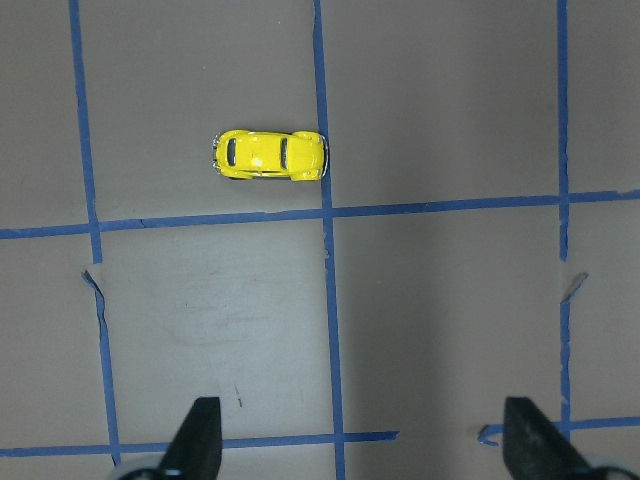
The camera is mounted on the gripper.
Estimate the distance between the camera and the point at (289, 23). Use a full sentence.
The z-distance from the camera to the point at (289, 23) is 45.7 centimetres.
How far is the point at (407, 163) located from the point at (320, 312)? Reply in plain English.
Straight-line distance, the point at (407, 163) to the point at (320, 312): 17.7 centimetres.
Checking: how far is the point at (407, 163) from my camera right now? Use a full sentence.
As far as I can tell, the point at (407, 163) is 46.8 centimetres from the camera.
What's the depth to the point at (320, 312)? Use a full sentence.
From the lens, the point at (320, 312) is about 48.1 centimetres away.
